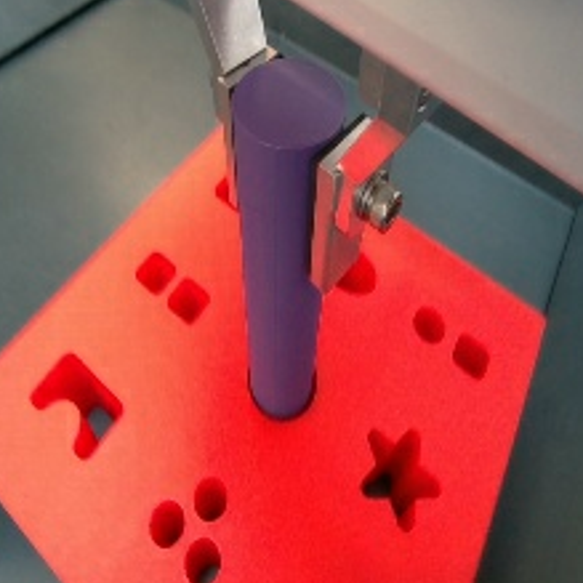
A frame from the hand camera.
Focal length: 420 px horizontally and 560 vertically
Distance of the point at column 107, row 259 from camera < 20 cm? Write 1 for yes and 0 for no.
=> 0
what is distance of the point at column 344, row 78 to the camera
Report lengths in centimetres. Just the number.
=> 42.4
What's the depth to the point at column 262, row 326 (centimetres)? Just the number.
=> 16.5
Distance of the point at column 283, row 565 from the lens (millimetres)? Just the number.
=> 174
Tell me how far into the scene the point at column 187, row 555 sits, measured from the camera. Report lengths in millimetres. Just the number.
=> 174
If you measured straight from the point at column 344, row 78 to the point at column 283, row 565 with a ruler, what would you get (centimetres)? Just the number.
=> 35.7
